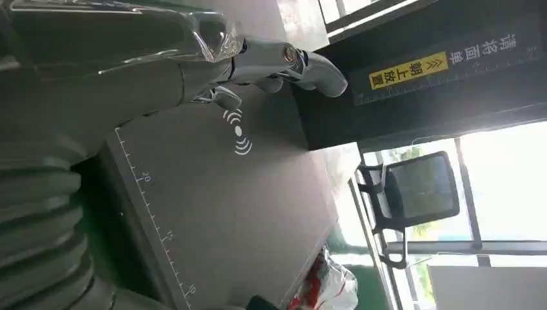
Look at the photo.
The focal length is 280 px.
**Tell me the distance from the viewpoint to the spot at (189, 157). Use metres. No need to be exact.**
0.27 m

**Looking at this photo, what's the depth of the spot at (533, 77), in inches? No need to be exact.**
12 in

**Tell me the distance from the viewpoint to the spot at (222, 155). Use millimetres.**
309 mm

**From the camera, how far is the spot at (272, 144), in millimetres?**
398 mm

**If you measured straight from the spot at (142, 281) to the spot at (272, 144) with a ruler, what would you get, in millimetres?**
235 mm

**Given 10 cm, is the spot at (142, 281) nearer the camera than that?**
no

